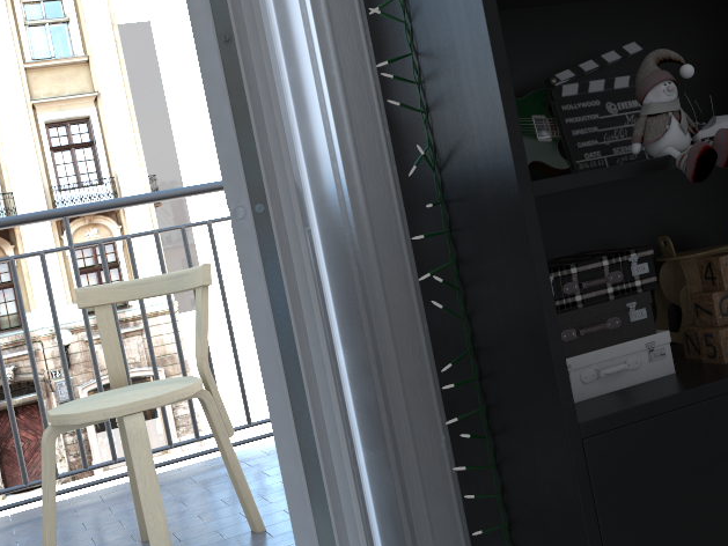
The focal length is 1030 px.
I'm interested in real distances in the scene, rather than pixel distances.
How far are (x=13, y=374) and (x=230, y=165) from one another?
22723mm

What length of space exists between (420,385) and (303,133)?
0.44 metres

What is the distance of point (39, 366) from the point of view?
22735 millimetres

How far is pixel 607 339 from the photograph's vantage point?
1407mm

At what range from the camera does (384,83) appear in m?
1.53

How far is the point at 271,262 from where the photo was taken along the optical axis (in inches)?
42.9

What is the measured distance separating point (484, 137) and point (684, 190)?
61 cm

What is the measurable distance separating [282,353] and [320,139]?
1.89 ft

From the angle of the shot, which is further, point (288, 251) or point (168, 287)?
point (168, 287)

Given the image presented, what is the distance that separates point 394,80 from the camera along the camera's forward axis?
59.0 inches

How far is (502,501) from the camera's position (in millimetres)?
1451

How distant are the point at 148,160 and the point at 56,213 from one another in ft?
137

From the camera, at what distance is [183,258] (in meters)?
44.5

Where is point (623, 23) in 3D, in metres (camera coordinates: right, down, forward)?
(0.44, -0.42, 1.71)

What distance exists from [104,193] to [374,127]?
22334mm

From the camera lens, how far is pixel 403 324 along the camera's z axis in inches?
62.0

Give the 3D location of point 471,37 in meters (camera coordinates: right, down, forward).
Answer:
(0.13, -0.29, 1.27)

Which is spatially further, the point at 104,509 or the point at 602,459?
the point at 104,509

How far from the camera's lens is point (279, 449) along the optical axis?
1117 mm

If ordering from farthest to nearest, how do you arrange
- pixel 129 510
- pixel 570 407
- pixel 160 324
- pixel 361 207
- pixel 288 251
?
pixel 160 324, pixel 129 510, pixel 361 207, pixel 570 407, pixel 288 251

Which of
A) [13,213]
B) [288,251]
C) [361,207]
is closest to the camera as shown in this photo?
[288,251]

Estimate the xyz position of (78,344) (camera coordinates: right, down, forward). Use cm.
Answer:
(-636, 158, 2305)

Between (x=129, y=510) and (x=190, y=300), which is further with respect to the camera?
(x=190, y=300)
